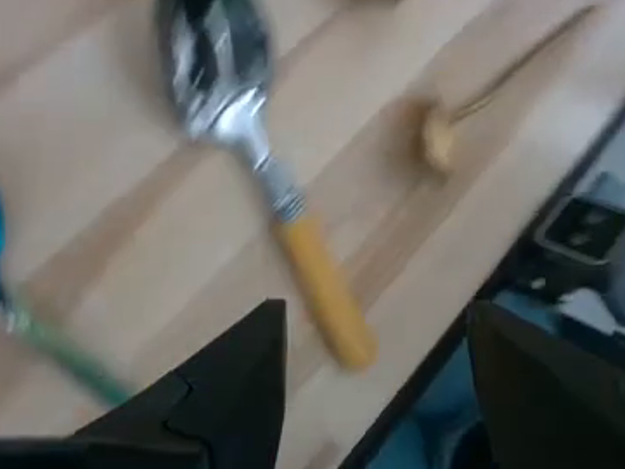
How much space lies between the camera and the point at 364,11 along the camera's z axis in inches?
8.36

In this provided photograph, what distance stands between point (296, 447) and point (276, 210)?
4.88 inches

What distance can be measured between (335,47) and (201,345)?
12.3 centimetres

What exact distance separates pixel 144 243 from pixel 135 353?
4.0cm

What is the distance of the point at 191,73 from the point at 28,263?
72mm

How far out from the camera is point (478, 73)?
10.56 inches

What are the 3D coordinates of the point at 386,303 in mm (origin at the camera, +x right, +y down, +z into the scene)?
(37, 34, 277)

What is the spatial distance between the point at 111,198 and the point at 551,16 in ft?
0.815

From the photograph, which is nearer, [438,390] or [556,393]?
[556,393]

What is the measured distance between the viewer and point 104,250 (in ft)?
0.582

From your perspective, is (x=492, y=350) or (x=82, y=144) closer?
(x=492, y=350)

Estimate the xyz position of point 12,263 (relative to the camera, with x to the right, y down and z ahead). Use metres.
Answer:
(-0.085, 0.008, 0.162)

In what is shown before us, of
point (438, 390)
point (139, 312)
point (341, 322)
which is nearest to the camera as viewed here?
point (139, 312)

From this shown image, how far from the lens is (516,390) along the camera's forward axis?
0.084 metres

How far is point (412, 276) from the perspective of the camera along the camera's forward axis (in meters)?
0.284

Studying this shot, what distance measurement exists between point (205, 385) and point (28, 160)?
0.372 feet

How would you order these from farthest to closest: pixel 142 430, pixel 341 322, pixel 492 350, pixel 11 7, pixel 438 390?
pixel 438 390 > pixel 341 322 > pixel 11 7 > pixel 492 350 > pixel 142 430

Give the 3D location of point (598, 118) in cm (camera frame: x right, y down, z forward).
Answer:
(18.9, -7.7, 36.3)

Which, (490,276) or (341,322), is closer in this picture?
(341,322)

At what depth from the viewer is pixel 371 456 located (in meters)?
0.307

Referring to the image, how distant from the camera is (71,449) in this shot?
35mm

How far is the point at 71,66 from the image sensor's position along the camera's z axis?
155 mm

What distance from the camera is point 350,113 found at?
224 millimetres
